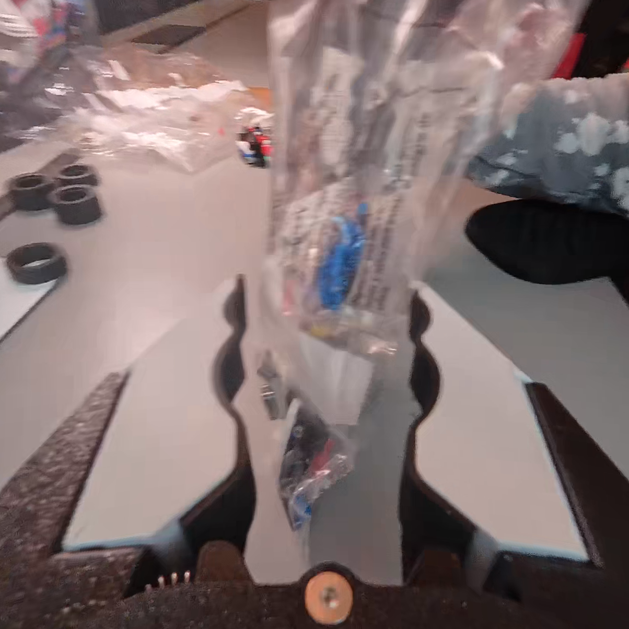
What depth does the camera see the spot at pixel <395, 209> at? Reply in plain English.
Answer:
It's about 118 mm away.
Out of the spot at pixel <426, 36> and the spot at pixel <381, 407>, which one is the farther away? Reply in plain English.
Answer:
The spot at pixel <381, 407> is farther.
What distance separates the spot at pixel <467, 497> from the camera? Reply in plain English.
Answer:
Estimated at 66 mm.
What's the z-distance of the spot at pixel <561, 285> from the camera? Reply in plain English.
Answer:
About 370 mm.
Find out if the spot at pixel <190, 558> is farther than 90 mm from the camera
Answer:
No.
